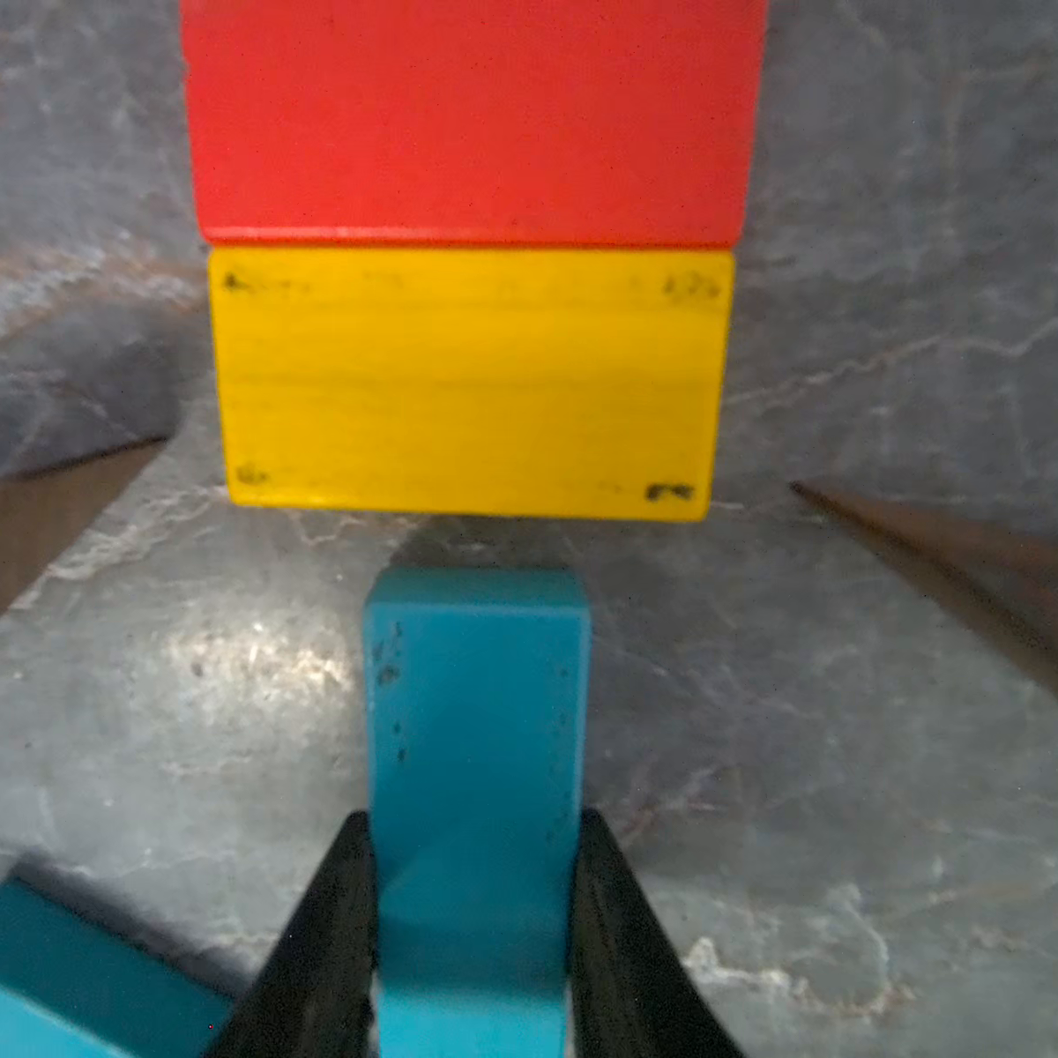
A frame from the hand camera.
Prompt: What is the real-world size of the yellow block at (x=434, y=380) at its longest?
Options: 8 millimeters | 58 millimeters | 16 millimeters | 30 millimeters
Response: 58 millimeters

